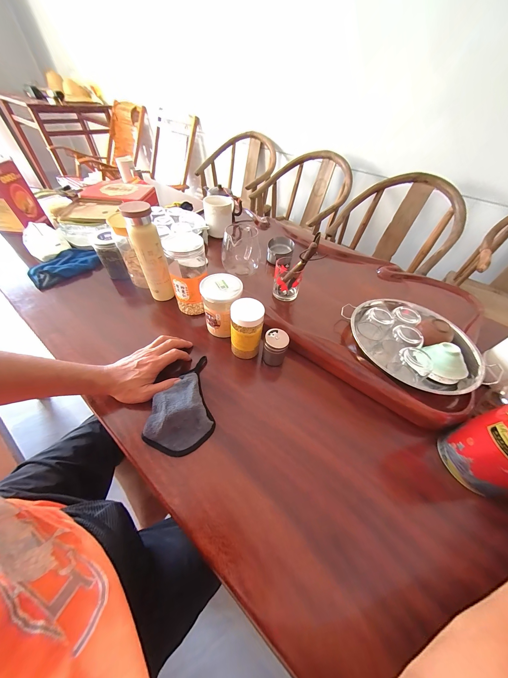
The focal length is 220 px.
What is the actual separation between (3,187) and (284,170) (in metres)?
1.159

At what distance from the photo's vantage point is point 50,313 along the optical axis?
0.460 metres

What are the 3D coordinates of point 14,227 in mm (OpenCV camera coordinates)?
(-614, -285, 552)

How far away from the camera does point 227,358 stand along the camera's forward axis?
0.457 metres

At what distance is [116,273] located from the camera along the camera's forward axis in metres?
0.533

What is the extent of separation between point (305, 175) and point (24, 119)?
1417mm

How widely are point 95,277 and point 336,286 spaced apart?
63.1 centimetres

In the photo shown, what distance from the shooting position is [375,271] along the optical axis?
61.2 cm

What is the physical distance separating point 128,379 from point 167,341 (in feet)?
0.308

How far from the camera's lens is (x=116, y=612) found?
8.36 inches

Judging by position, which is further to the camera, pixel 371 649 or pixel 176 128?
pixel 176 128

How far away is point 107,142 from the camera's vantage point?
153.2 centimetres

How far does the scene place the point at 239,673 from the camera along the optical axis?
54.8 cm

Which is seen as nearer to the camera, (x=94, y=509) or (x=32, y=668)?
(x=32, y=668)

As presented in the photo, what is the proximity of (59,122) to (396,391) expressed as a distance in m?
2.104

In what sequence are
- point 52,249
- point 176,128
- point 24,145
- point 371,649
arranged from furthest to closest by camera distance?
1. point 176,128
2. point 24,145
3. point 52,249
4. point 371,649

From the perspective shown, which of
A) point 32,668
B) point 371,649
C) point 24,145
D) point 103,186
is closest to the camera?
point 32,668

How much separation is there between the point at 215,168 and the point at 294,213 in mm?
619

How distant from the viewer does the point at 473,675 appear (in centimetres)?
17.3

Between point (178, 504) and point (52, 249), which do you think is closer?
point (178, 504)

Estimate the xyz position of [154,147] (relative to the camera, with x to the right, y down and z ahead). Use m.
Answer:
(-0.779, -1.497, 1.690)

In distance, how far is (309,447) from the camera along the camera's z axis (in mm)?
360

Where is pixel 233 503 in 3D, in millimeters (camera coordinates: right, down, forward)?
(-29, 231, 303)
